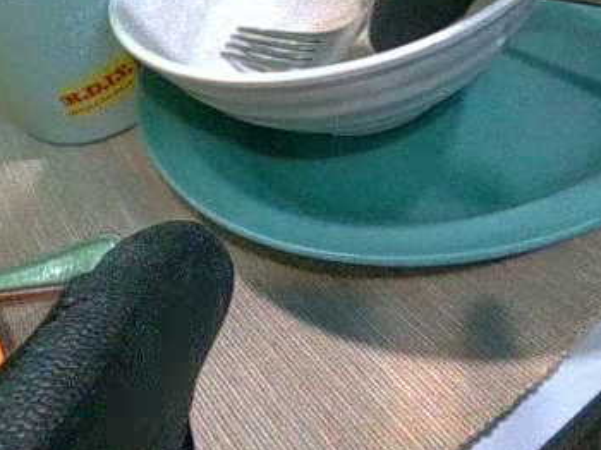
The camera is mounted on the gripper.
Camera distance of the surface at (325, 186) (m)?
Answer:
0.235 m
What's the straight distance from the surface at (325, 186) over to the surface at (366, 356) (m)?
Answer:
0.062 m
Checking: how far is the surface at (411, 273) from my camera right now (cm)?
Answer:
21.4 cm
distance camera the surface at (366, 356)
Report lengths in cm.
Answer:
20.1 cm
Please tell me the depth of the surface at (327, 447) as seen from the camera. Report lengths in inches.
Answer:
7.4 in
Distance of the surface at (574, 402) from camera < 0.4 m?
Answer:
Yes
